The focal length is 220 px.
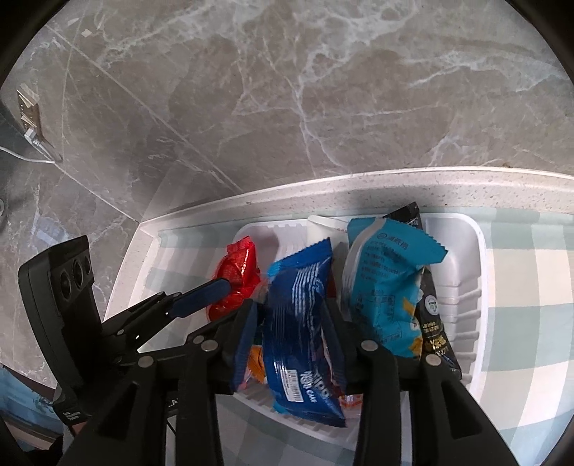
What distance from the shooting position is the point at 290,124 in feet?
0.501

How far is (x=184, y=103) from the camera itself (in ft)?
0.479

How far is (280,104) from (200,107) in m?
0.071

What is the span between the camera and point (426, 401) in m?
0.048

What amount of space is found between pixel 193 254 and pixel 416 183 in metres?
0.374

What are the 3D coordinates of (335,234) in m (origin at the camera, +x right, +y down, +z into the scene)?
(0.043, -0.012, 0.194)

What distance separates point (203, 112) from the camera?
15.5cm

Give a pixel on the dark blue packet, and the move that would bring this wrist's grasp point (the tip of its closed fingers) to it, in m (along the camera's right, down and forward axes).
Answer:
(297,322), offset (0.005, 0.009, 0.000)

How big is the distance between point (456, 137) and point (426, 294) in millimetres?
118

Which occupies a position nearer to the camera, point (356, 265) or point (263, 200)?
point (356, 265)

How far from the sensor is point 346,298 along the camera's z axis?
12.6 cm

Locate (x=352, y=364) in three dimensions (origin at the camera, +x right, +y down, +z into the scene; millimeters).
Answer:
(24, 44, 72)

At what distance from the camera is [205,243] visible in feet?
1.247

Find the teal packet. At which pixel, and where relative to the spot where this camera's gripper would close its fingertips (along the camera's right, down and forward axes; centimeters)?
(384, 286), offset (5.1, -1.5, -1.9)

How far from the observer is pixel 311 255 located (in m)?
0.155

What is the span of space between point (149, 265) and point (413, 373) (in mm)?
602

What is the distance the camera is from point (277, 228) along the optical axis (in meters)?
0.255

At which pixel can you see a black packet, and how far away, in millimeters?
(430,315), 122 millimeters

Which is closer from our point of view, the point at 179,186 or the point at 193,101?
the point at 193,101

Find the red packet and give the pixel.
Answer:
[240, 276]

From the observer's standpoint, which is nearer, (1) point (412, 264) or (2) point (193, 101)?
(1) point (412, 264)

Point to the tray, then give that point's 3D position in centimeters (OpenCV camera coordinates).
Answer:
[462, 280], at (14.7, 2.7, 14.1)
